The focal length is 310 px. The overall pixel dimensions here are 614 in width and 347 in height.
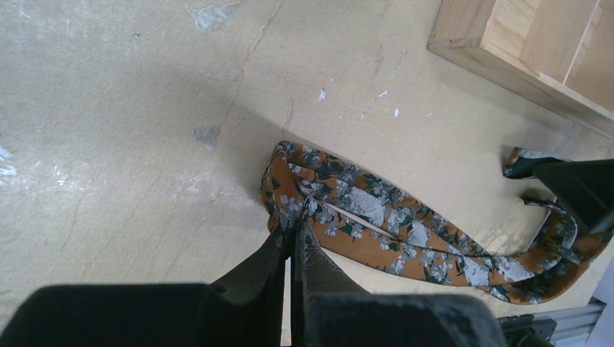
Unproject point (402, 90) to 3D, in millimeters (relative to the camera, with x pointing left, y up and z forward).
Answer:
(-74, 70, 253)

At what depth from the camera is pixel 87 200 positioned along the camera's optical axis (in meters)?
0.180

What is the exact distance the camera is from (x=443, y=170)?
304 mm

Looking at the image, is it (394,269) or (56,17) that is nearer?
(56,17)

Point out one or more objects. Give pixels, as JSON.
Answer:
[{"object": "tie", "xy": [391, 216]}]

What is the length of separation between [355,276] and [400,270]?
0.047 m

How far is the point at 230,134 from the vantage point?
204mm

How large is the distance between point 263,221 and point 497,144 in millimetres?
261

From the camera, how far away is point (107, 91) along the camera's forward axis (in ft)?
0.552

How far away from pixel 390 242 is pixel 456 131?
0.123 metres

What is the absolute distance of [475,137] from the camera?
1.017ft

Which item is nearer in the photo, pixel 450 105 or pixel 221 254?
pixel 221 254

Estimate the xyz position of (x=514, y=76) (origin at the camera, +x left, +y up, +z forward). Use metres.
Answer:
(-0.169, 0.083, 0.257)

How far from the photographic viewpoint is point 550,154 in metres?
0.359

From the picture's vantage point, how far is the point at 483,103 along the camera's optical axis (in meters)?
0.299

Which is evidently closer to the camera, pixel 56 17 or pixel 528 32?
pixel 56 17

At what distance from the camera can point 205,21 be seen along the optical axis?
0.583 ft

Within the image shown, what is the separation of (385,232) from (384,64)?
153 millimetres
